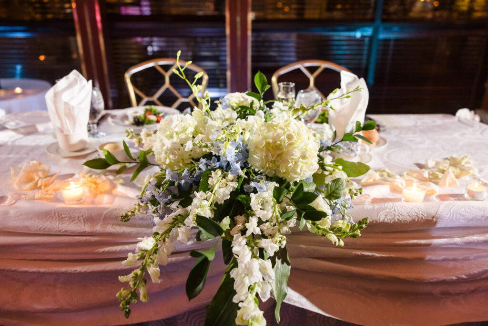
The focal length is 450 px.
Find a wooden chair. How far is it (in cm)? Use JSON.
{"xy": [167, 82], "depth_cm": 221.8}
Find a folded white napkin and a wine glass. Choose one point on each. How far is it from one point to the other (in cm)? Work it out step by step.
Folded white napkin: pixel (348, 104), depth ~ 136.7 cm
Wine glass: pixel (96, 113), depth ~ 159.4 cm
Offset across the image ~ 83.6 cm
Depth offset = 159.4 - 136.7 = 22.7 cm
Straight-line distance = sqrt(offset across the image**2 + depth offset**2) = sqrt(83.6**2 + 22.7**2) = 86.6 cm
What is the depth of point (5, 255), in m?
1.17
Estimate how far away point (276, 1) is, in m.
3.16
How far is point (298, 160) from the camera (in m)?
0.99
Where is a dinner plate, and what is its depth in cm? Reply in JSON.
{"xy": [135, 112], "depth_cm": 177.3}
